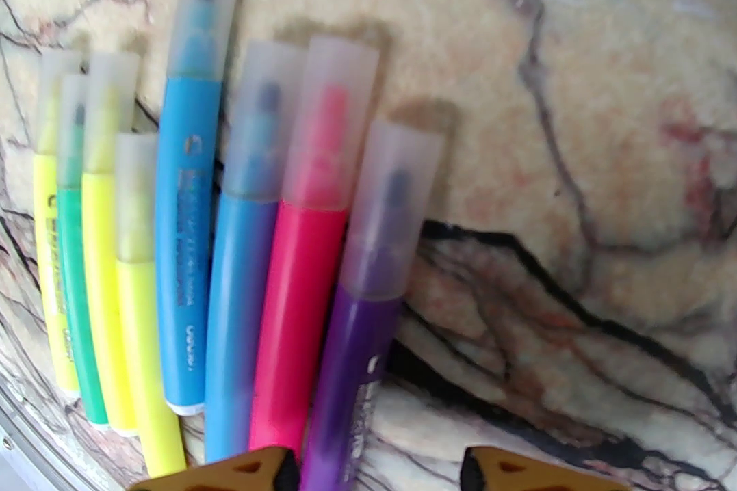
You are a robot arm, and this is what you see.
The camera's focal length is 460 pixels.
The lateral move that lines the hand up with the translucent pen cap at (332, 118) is 1.3 cm left.
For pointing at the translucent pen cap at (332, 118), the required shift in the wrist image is up.
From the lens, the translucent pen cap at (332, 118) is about 9.8 cm away.
